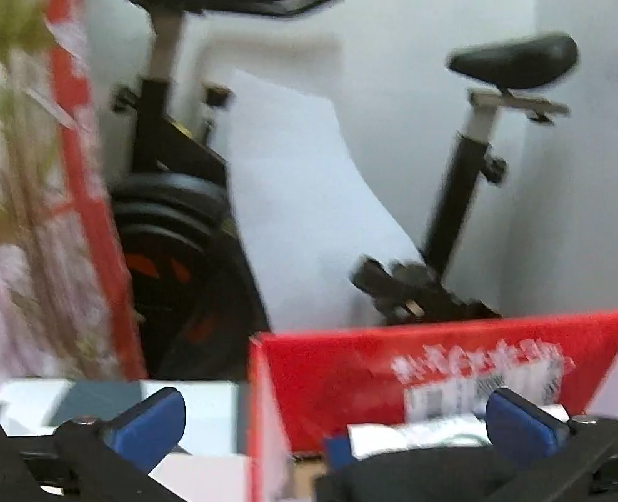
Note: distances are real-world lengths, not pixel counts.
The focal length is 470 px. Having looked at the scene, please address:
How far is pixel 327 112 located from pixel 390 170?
0.681ft

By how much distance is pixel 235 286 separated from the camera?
86.1 centimetres

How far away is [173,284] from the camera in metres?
0.875

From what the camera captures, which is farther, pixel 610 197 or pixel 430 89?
pixel 430 89

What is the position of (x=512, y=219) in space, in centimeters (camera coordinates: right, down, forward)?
(53.5, -9.0, 115.5)

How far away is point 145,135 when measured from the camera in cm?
77.4

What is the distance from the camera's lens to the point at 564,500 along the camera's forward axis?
59 mm

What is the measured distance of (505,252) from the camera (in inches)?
47.11

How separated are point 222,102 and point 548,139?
0.711 meters

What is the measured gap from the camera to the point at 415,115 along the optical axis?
40.73 inches

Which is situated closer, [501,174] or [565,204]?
[501,174]

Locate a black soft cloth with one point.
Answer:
[405,485]

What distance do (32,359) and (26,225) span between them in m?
0.161

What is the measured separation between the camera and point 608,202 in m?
0.726

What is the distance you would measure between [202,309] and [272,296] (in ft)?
0.650

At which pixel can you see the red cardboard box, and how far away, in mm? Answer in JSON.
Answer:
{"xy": [343, 367], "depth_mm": 305}

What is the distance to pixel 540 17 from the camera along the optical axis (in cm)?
91.1

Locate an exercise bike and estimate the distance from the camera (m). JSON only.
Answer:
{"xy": [468, 160], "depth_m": 0.807}

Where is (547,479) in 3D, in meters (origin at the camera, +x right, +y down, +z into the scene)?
(0.040, 0.038, 0.065)

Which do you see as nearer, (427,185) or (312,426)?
(312,426)
